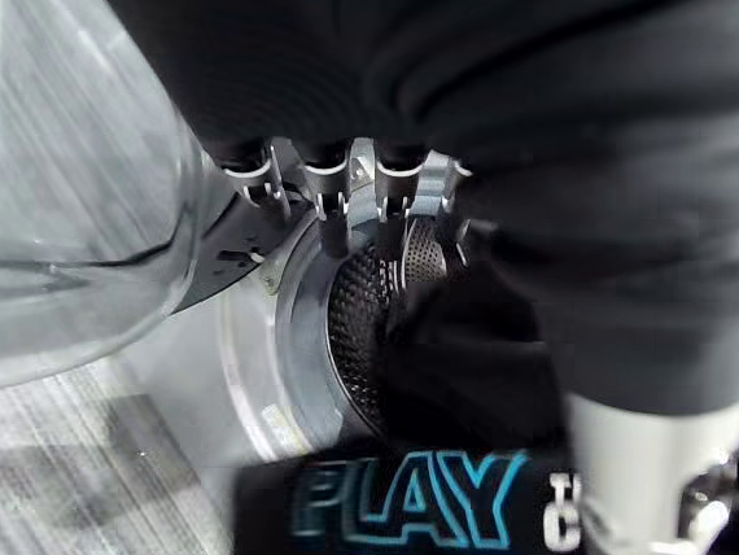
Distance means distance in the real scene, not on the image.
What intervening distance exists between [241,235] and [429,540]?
27.9 centimetres

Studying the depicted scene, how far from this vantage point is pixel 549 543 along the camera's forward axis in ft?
0.35

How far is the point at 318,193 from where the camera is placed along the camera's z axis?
15.6cm

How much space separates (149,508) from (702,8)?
0.63 metres

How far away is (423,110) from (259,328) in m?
0.44

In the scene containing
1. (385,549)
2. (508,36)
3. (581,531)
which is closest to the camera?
(508,36)

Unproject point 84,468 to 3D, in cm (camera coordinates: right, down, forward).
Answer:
(-33.7, 22.7, 47.1)

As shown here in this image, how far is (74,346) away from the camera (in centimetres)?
30.4

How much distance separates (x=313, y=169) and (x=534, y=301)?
3.46 inches

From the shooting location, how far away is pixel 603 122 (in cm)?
5.1

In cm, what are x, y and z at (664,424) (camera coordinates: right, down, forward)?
(4.9, 2.4, 6.5)

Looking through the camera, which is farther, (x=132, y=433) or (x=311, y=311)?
(x=132, y=433)

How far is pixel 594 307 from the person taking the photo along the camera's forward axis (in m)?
0.06

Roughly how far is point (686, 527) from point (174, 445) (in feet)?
1.99

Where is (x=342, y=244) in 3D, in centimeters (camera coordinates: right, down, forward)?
(-1.2, -1.5, 18.8)

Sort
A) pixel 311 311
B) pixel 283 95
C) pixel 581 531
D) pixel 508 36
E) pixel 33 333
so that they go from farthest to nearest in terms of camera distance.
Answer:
pixel 311 311 → pixel 33 333 → pixel 581 531 → pixel 283 95 → pixel 508 36

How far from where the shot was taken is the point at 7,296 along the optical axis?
0.26m

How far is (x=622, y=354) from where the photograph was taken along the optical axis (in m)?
0.06

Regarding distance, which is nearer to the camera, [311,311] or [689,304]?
[689,304]

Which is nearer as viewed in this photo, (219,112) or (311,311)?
(219,112)

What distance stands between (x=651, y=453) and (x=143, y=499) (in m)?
0.59

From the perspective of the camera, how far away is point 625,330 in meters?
0.06

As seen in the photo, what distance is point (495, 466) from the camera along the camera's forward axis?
123mm
